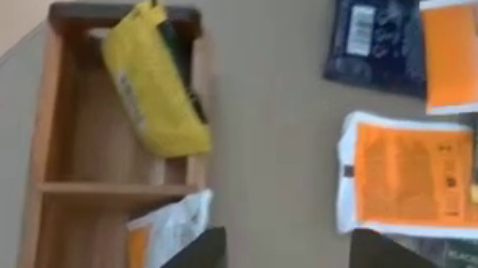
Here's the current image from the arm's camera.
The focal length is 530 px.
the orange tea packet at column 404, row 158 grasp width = 2.9 inches
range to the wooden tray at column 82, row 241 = 10.3 inches
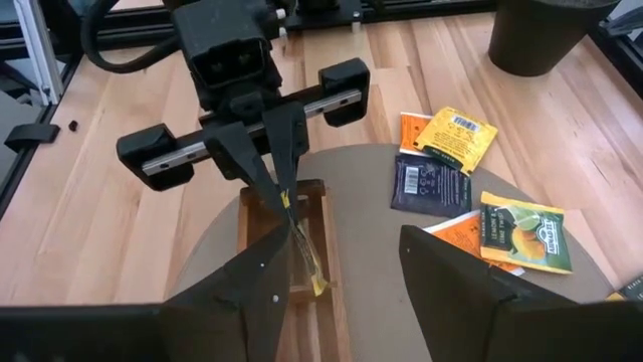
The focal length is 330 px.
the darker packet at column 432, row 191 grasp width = 2.9 inches
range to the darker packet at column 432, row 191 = 12.6 inches
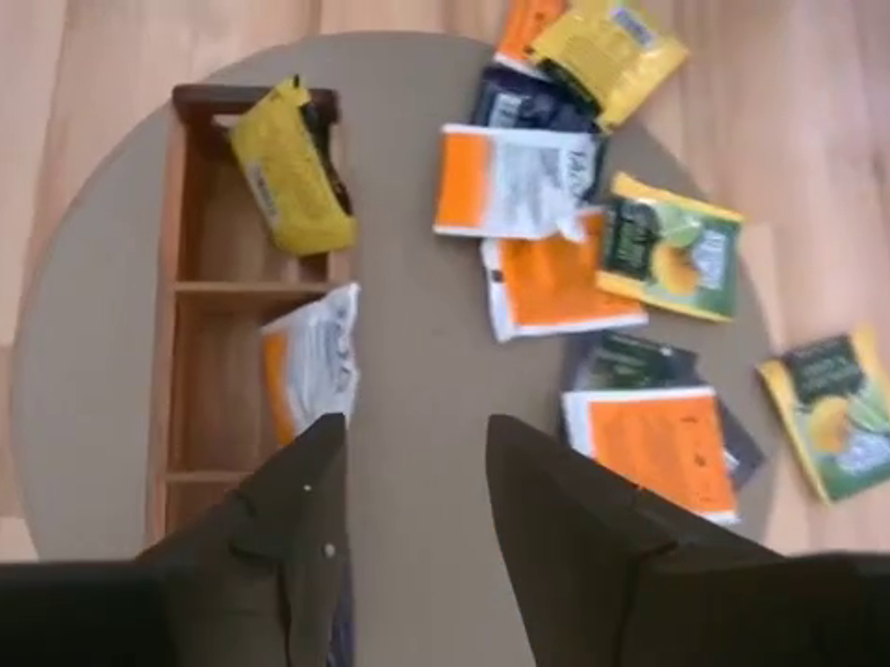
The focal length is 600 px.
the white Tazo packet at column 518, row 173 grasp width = 3.1 inches
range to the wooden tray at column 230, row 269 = 11.5 inches
